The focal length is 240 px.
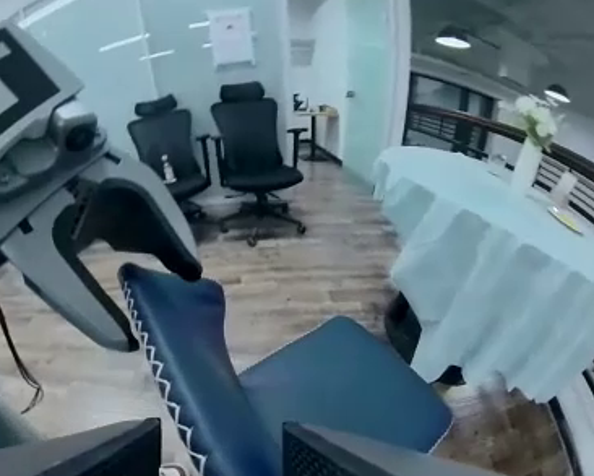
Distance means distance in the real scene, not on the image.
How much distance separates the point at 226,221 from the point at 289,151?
2.863ft

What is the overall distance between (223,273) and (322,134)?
3768 mm

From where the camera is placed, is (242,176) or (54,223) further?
(242,176)

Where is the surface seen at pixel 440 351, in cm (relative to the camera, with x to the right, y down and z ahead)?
(43.9, 30.1, 65.9)

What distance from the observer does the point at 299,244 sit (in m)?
1.827

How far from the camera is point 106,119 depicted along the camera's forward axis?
1727 millimetres

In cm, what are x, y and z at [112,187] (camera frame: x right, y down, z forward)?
(-11.6, -4.0, 13.3)

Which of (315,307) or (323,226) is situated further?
(323,226)

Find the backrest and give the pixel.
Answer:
(192, 366)

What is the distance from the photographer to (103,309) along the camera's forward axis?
0.318 ft

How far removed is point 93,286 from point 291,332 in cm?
110.1

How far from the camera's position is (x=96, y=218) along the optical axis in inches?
6.07

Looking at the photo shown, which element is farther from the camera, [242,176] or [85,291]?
[242,176]

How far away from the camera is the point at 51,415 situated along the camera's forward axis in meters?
0.505

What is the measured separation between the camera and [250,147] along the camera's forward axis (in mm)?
1951

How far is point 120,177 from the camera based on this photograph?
0.135 meters

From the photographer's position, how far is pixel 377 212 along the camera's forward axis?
2.475 metres

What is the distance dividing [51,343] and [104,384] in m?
0.525
